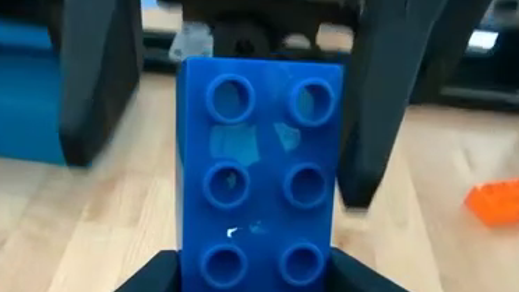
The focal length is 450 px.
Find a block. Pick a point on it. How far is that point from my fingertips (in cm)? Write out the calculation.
Where the fingertips would meet: pixel (249, 277), depth ≈ 11.0 cm
Block: pixel (257, 116), depth ≈ 9.3 cm
Ahead = object depth - fingertip depth = 9.3 - 11.0 = -1.7 cm
Right of the fingertips ≈ 0.0 cm
Down from the fingertips ≈ -3.6 cm
Distance = √(ahead² + right² + down²) = √((-1.7)² + 0.0² + (-3.6)²) = 4.0 cm
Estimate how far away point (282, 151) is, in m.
0.094
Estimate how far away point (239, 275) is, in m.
0.094
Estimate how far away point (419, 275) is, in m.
0.341
